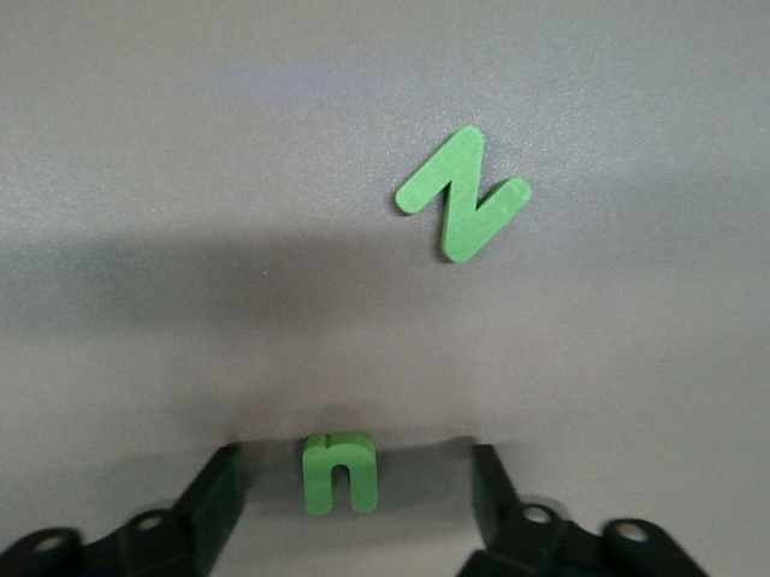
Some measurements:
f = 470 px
Tap the green Z-shaped letter at pixel 472,225 on its right side, camera view. Does the green Z-shaped letter at pixel 472,225 end up farther or closer, relative to the small green letter at pixel 349,450?
Closer

Suppose the green Z-shaped letter at pixel 472,225 is to be moved into the small green letter at pixel 349,450's column of the photo. Is the needed shift toward the left?
Yes

